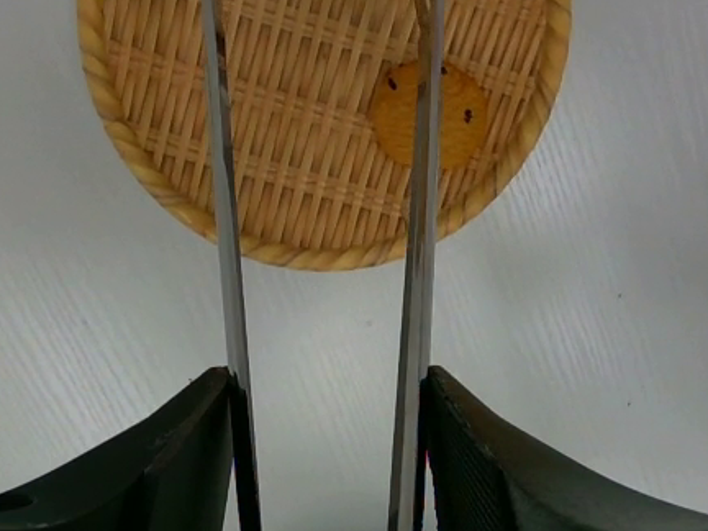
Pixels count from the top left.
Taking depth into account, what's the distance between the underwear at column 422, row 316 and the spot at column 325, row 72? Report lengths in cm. No underwear in view
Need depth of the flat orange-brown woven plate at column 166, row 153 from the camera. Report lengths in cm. 24.3 centimetres
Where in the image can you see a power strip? Power strip not visible
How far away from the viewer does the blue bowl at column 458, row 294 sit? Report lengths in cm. Not in view
